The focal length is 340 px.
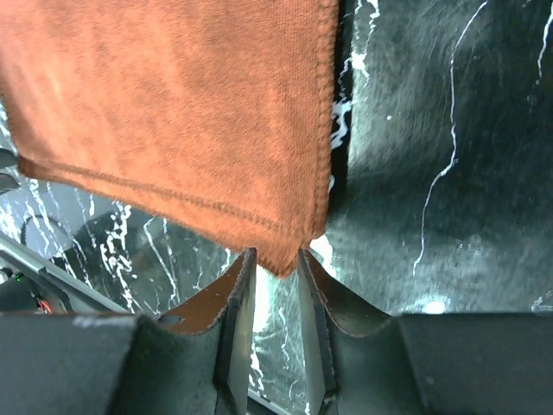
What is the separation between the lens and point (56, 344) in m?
0.033

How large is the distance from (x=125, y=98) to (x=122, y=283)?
206 millimetres

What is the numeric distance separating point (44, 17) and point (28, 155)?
0.454ft

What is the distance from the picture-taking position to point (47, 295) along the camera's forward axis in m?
0.473

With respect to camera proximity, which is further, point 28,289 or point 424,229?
point 28,289

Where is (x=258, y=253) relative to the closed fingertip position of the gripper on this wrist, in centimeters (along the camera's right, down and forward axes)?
(-1.0, 0.4, 4.1)

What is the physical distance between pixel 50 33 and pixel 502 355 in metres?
0.280

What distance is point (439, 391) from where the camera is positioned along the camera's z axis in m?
0.030

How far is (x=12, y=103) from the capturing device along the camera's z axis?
285 millimetres

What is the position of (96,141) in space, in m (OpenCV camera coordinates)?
(-0.131, -0.050, 0.240)

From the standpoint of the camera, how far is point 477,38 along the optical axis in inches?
4.15

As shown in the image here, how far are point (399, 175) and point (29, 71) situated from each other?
0.274 metres

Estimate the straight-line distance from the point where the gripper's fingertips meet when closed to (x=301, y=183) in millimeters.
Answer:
34

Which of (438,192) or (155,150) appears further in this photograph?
(155,150)

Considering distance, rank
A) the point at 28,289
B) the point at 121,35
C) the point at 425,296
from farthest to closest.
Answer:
the point at 28,289
the point at 121,35
the point at 425,296

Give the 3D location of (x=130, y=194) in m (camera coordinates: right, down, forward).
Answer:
(-0.110, -0.013, 0.247)

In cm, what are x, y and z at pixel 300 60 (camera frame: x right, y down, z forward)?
(0.8, -6.0, 13.4)

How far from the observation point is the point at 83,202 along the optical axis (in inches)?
12.10

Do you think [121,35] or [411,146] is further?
[121,35]

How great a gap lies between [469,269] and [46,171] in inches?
13.22

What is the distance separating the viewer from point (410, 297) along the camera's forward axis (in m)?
0.160

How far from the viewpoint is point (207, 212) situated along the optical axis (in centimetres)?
20.3

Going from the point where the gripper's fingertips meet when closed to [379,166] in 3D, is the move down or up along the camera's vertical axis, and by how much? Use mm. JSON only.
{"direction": "up", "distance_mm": 38}

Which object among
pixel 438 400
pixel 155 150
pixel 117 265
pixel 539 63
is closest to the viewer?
pixel 438 400

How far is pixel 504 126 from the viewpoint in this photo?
0.111m

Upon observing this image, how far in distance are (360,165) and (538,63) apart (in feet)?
0.219

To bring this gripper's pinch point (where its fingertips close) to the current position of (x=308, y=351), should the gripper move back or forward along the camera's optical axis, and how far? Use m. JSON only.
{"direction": "back", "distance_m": 0.039}
